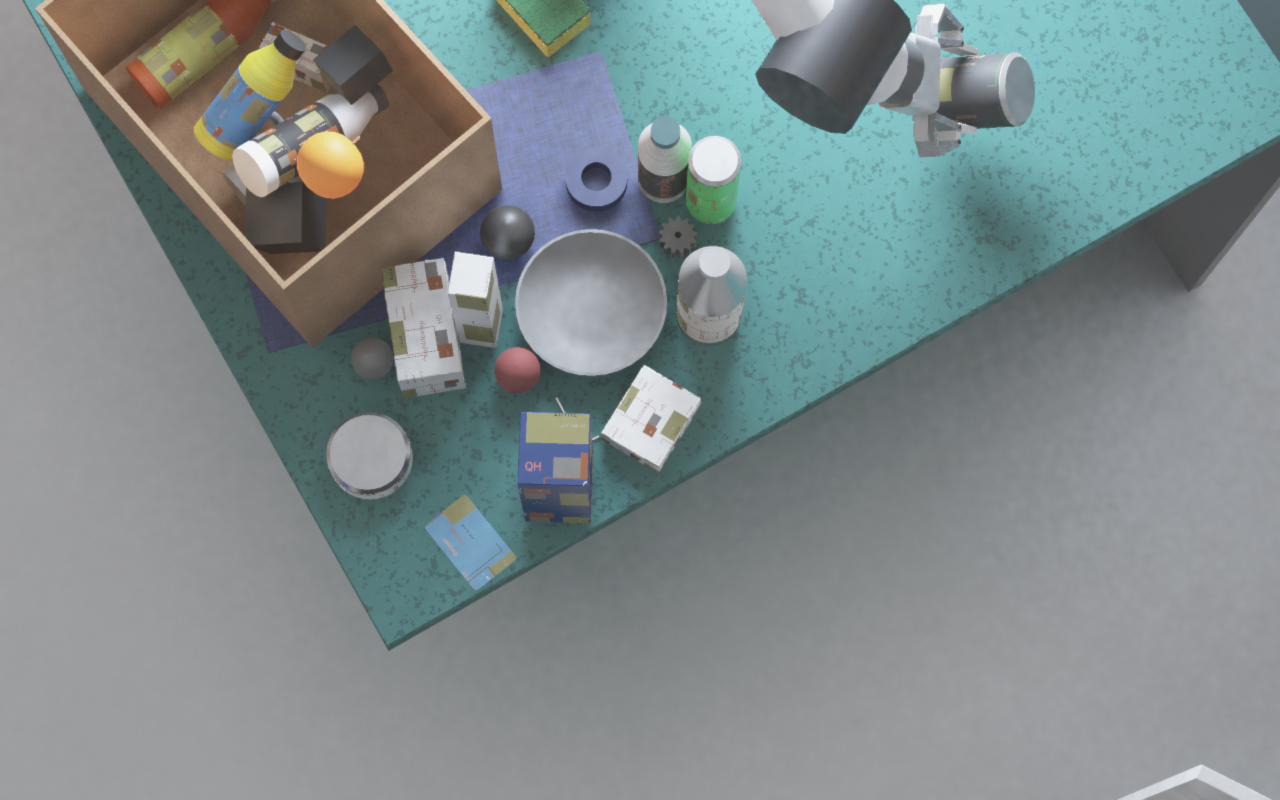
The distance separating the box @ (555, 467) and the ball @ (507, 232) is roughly 0.31 meters.
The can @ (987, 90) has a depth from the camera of 2.51 meters.
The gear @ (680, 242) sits 2.61 meters from the camera.
